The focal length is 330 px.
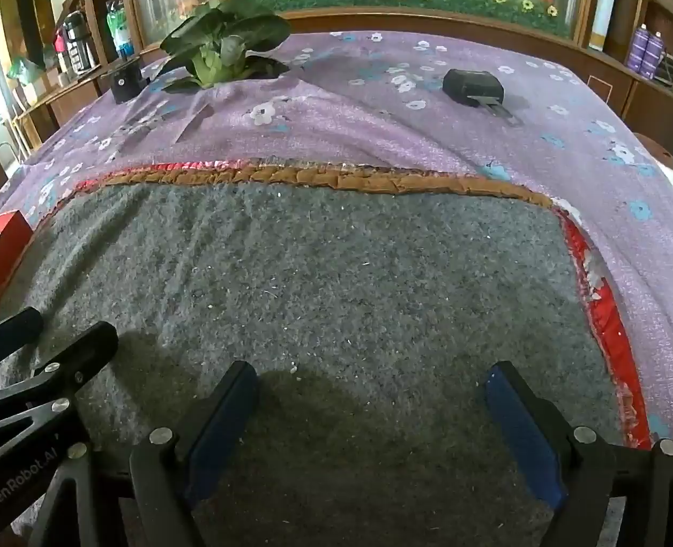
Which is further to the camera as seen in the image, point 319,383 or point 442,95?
point 442,95

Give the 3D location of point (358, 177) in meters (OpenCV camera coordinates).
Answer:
(0.012, -0.053, 0.177)

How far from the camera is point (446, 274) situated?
139 millimetres

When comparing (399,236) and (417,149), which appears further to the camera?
(417,149)

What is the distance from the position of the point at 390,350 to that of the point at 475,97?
10.09 inches

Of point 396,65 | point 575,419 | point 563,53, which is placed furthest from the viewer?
point 563,53

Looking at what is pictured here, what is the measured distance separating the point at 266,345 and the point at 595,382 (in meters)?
0.136

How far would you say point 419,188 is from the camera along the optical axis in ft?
0.550

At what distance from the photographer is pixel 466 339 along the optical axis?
120 millimetres

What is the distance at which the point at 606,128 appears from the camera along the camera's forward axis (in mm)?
236

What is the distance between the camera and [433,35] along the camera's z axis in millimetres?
451

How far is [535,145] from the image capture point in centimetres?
21.6

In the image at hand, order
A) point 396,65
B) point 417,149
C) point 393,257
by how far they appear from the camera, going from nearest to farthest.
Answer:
point 393,257, point 417,149, point 396,65

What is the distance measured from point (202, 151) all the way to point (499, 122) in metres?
0.244

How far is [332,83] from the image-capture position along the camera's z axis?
12.13 inches

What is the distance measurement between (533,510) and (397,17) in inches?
49.76

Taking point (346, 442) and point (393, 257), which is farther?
point (393, 257)

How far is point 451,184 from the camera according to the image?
16.6 cm

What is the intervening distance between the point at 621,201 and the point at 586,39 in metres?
1.236

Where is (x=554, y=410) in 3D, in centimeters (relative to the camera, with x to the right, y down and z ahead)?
(6.0, 3.8, 7.2)

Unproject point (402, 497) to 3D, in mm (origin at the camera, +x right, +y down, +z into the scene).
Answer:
(20, 73, 88)

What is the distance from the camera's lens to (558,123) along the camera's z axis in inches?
9.58

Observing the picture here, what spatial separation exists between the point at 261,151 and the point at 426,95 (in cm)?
17.4
